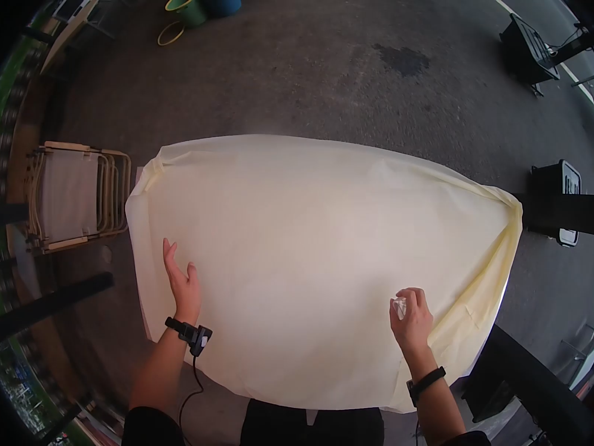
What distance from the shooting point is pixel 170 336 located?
333mm

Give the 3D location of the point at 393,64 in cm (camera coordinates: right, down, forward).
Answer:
(52.4, -89.9, 96.7)

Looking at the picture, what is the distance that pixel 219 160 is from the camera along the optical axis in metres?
0.473

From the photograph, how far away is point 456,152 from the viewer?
97.3 cm

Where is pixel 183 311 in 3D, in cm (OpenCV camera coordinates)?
(-22.1, 16.8, 37.9)

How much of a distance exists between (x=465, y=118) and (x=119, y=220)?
222.1cm

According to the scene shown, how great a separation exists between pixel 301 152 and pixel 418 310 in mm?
386

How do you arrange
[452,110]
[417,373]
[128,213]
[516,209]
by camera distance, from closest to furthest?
[417,373], [516,209], [128,213], [452,110]

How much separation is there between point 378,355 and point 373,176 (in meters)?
0.424

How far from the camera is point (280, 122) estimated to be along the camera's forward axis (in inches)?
41.57

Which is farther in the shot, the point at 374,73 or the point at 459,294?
the point at 374,73

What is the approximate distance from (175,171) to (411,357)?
26.66 inches

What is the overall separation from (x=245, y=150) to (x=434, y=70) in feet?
4.189

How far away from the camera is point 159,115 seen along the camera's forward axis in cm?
112.6

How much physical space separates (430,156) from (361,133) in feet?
1.249

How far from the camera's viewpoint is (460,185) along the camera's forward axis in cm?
44.7

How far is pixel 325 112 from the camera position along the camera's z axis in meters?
1.030

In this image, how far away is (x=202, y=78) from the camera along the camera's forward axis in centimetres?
109.0

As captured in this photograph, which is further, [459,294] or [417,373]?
[459,294]

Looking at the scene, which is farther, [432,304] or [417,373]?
[432,304]

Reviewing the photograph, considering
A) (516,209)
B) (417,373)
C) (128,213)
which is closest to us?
(417,373)

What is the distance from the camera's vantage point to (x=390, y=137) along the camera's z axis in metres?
1.007

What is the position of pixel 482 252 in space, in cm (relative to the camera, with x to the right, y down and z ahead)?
(50.3, 7.8, 46.7)
